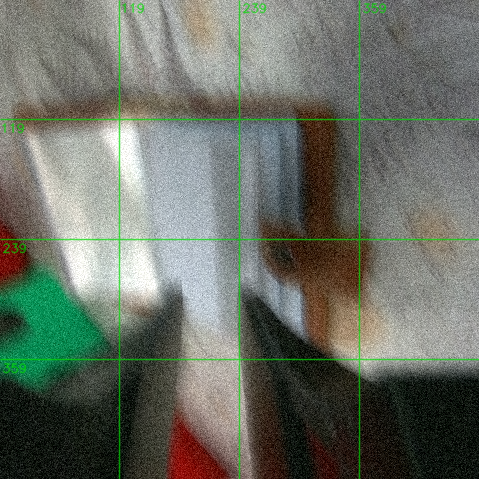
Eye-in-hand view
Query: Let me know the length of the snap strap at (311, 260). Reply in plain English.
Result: I make the snap strap at (311, 260) about 34 millimeters.
